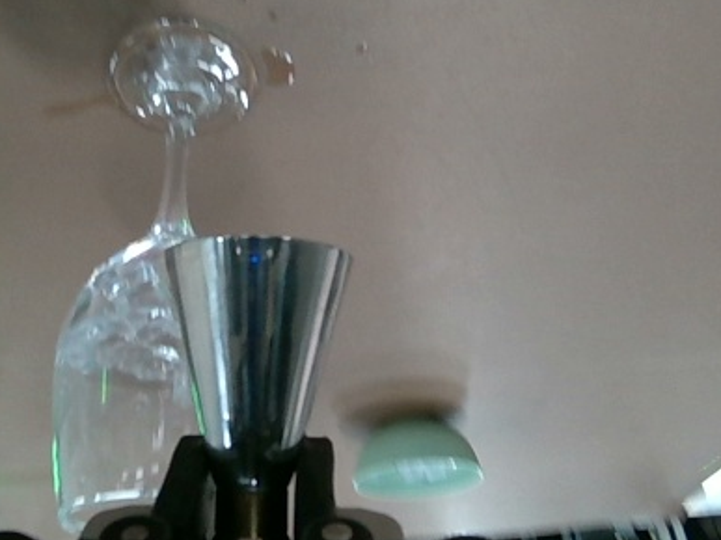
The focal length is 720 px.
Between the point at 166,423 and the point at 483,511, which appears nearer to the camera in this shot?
the point at 166,423

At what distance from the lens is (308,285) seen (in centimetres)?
14.4

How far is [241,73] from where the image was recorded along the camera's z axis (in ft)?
1.068

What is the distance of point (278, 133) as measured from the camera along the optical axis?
1.193 feet

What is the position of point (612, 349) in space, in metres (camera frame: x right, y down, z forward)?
(0.217, 0.068, 0.650)

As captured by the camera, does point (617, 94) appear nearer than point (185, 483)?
No

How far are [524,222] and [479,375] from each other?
0.252m

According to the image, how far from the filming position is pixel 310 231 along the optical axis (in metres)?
0.446

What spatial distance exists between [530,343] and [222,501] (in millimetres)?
512

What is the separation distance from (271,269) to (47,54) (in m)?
0.225

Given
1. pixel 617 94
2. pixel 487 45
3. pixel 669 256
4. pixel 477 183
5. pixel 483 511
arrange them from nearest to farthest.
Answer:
1. pixel 487 45
2. pixel 617 94
3. pixel 477 183
4. pixel 669 256
5. pixel 483 511

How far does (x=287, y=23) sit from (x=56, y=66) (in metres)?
0.106

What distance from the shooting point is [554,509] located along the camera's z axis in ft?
4.029

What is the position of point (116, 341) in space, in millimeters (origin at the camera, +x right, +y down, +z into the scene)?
(-83, 24, 241)

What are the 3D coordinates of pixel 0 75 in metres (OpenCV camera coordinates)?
(-0.163, -0.088, 0.310)

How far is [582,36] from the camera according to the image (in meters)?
0.328

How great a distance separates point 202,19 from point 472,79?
0.426 feet

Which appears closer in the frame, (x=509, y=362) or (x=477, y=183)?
(x=477, y=183)

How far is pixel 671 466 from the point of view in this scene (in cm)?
103.3

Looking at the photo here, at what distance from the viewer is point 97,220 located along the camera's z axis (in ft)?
1.363

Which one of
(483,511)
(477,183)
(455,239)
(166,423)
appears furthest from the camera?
(483,511)

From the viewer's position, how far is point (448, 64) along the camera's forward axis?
334 mm

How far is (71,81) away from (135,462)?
18.1 cm
